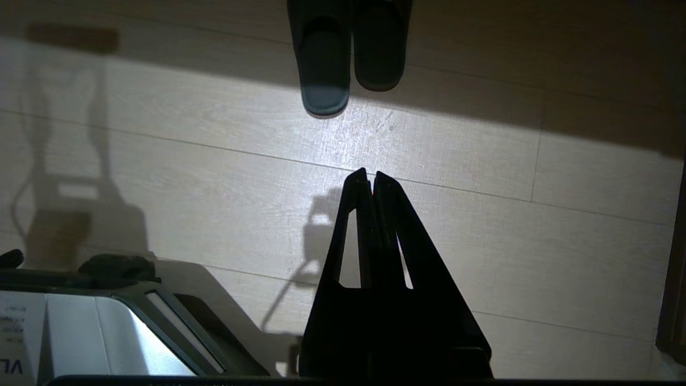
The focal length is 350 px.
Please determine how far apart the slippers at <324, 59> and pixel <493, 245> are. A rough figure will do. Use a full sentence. The actual distance between the slippers at <324, 59> and pixel <493, 245> is close to 415 mm.
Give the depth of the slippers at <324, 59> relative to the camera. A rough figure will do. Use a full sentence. Seen from the camera, the slippers at <324, 59> lie at a depth of 563 mm.
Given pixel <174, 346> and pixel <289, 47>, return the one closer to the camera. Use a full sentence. Of pixel <174, 346> and pixel <289, 47>, the camera is closer to pixel <174, 346>.
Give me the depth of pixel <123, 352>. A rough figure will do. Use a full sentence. The distance from the camera to pixel <123, 352> is 324 mm.
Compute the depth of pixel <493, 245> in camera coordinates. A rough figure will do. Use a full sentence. The z-distance from the camera to pixel <493, 245> is 574 mm.
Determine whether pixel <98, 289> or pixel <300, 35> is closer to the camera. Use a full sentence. Between pixel <98, 289> and pixel <300, 35>, the one more in the foreground is pixel <98, 289>.
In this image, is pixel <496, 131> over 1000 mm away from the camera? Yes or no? no
